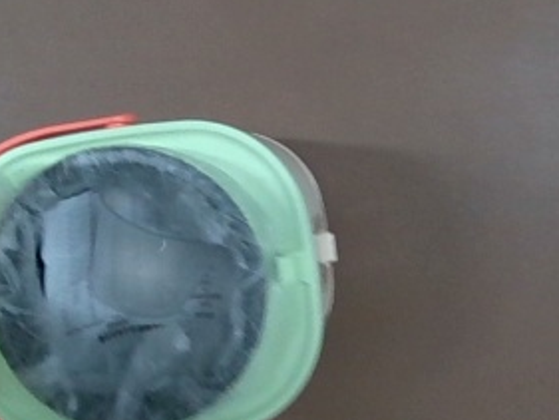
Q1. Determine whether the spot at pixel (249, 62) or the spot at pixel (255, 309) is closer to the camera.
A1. Going with the spot at pixel (255, 309).

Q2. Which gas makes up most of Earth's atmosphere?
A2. Nitrogen

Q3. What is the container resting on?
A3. A plain brown surface.

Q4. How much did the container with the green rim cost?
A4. Can't tell from the photo.

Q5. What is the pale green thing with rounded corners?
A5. It looks like the lid or rim of a container, with a round, dark, shiny middle.

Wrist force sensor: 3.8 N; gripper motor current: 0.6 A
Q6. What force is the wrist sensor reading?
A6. 3.8 N

